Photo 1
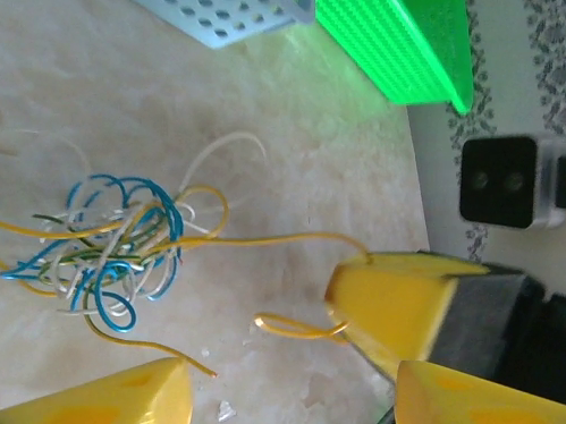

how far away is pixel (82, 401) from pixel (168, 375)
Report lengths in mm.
15 mm or so.
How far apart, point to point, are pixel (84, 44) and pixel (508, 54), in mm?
625 mm
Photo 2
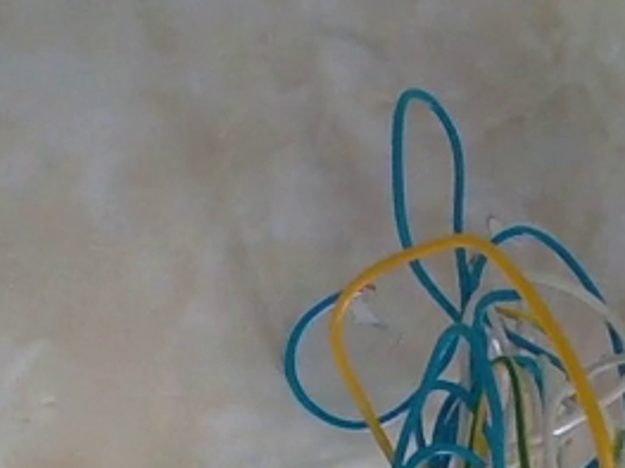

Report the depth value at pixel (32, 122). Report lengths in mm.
Around 145 mm.
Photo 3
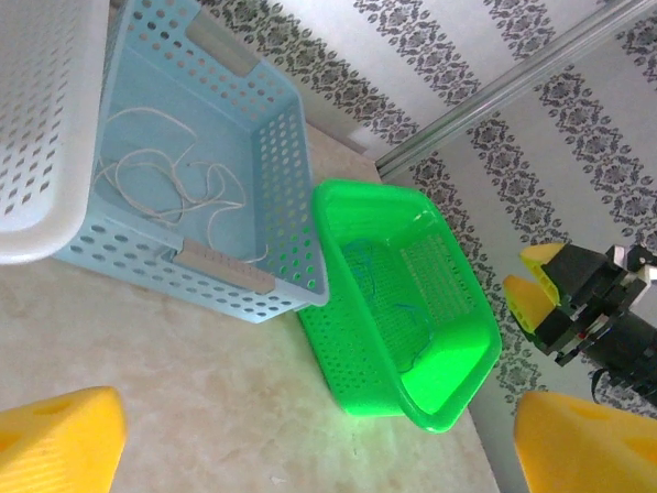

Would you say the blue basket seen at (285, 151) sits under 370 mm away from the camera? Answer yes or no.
no
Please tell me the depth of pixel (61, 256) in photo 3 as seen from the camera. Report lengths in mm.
Roughly 279 mm from the viewpoint.
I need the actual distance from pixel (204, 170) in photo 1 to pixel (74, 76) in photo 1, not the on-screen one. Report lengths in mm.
I'd say 98 mm.
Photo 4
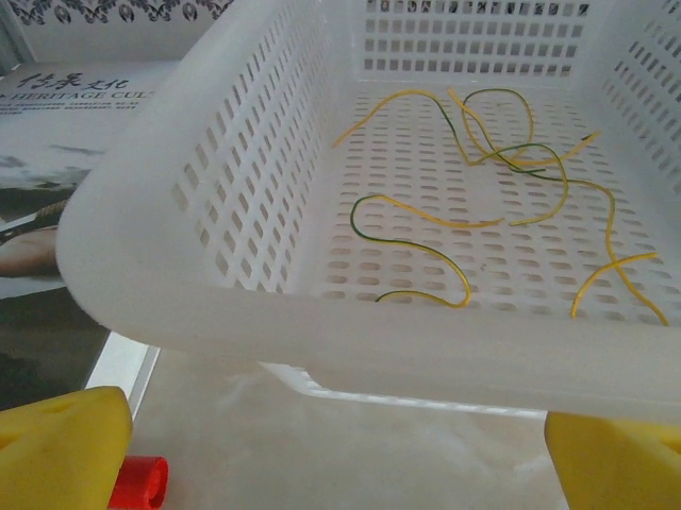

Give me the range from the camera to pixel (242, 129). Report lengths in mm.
157 mm from the camera.
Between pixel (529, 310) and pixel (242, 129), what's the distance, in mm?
About 147 mm apart.
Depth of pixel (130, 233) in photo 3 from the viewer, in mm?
The depth is 260 mm.
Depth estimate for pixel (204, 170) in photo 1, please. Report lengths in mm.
Its depth is about 302 mm.
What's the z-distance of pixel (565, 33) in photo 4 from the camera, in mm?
Approximately 309 mm.
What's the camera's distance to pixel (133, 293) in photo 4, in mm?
Depth: 78 mm.
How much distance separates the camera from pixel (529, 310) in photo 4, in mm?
Around 190 mm.
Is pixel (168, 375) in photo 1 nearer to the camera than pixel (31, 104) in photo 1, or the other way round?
That's pixel (168, 375) in photo 1.
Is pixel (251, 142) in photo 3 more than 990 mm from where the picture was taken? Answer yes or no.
no
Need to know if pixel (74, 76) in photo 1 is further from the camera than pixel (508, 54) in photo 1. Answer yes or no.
no
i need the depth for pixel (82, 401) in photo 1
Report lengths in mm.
I'd estimate 72 mm.
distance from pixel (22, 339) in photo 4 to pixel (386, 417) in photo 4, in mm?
Straight line: 137 mm.
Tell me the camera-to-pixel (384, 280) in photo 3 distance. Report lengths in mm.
Estimated at 649 mm.
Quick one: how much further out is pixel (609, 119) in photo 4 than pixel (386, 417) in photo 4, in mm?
It's 124 mm farther away.
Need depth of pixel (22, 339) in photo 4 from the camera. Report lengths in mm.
It's about 146 mm away.
